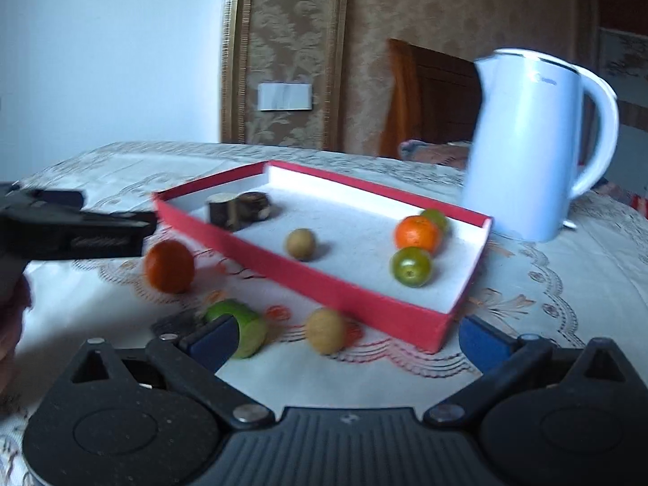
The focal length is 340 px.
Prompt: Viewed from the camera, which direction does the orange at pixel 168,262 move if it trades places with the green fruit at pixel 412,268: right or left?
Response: right

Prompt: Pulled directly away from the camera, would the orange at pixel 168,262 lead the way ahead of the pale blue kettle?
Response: no

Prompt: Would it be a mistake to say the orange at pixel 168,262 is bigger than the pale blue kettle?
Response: yes

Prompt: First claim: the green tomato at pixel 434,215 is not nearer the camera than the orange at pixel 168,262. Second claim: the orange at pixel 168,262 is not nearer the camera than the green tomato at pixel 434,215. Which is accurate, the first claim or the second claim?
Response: the first claim

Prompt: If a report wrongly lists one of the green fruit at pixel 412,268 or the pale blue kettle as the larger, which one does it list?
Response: the green fruit

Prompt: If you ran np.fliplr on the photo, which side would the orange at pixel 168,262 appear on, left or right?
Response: right

